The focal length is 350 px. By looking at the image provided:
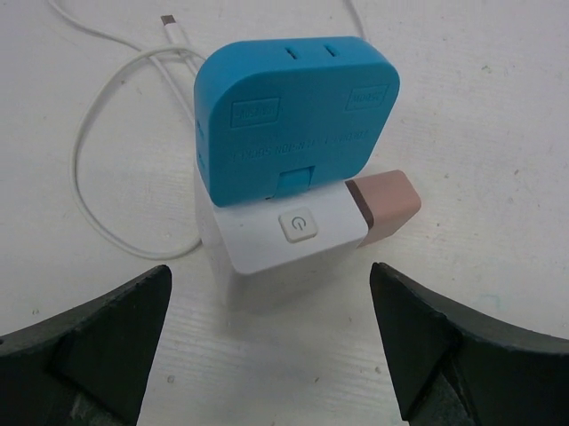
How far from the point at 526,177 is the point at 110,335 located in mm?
237

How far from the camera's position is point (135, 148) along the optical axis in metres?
0.219

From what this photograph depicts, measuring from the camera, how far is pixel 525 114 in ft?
0.716

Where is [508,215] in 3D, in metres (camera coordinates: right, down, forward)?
(0.134, 0.000, 0.211)

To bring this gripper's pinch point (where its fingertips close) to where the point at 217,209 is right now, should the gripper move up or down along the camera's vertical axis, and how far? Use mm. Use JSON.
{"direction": "up", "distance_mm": 27}

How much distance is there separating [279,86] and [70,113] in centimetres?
19.7

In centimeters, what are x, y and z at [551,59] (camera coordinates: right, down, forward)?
(16.9, -10.1, 22.2)

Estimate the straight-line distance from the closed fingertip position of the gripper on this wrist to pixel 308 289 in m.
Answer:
0.065

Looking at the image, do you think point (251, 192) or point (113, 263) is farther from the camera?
point (113, 263)

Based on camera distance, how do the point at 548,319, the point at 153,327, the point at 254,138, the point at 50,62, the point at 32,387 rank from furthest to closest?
the point at 50,62 > the point at 548,319 > the point at 153,327 > the point at 254,138 > the point at 32,387

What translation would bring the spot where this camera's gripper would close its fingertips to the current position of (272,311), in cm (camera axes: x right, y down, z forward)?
(-0.2, 3.2, 5.8)

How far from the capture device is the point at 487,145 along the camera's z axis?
0.216m

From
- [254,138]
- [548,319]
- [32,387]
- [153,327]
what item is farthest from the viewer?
[548,319]

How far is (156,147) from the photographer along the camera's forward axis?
0.219 metres

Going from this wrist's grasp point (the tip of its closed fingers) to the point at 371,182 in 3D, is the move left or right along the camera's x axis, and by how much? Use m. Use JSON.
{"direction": "right", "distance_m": 0.047}

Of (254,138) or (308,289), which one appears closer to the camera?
(254,138)

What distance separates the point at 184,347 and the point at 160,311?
0.240 ft

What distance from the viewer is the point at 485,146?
21.6 centimetres

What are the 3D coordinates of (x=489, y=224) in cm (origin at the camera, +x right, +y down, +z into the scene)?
(12.2, 0.5, 21.0)

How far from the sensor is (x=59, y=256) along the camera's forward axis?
21.1cm

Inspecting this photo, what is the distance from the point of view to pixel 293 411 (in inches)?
7.84

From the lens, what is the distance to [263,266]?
4.76 inches

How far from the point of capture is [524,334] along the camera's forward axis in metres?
0.077

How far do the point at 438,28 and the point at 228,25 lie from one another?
139 millimetres

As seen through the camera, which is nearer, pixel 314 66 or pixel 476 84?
pixel 314 66

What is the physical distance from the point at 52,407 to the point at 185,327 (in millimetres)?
131

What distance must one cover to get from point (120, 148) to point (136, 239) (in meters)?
0.059
